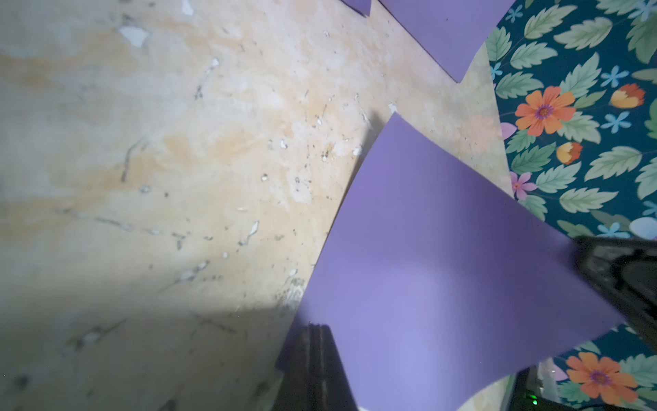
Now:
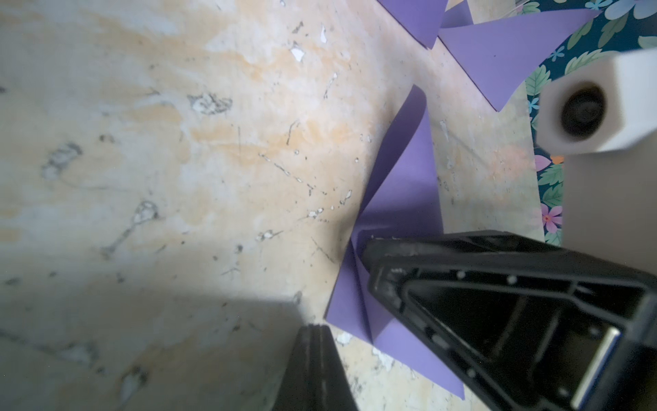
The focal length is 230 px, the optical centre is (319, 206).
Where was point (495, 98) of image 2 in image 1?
[454, 68]
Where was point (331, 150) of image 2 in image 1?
[216, 173]
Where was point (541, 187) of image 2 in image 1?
[509, 155]
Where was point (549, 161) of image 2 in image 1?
[515, 128]
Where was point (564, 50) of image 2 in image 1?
[522, 10]
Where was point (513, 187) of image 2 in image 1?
[481, 162]
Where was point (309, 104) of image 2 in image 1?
[167, 111]
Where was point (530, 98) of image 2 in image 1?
[492, 63]
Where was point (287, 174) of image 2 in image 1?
[127, 230]
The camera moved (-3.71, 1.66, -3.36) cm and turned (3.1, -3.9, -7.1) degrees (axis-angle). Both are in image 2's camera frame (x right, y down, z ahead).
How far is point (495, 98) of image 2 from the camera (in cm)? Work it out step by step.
Same point in image 1: (454, 68)
Lens distortion: small, but non-square pixels can throw off triangulation
Depth by eye ≈ 31.0 cm
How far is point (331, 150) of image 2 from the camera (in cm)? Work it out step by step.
Same point in image 1: (216, 173)
Lens distortion: small
Without the rotation = (216, 173) rotated by (-3.1, 3.9, 7.1) degrees = (239, 175)
Disparity in x = 239 - 331 = -92 px
Pixels from centre = 239 - 319 = -80 px
Depth = (focal length · move right - pixels from centre · move ahead) / disparity = (230 · (-3.71) - (-80) · (-3.36)) / (-92) = (-853.3 - 268.8) / (-92) = -1122.1 / (-92) = 12.2 cm
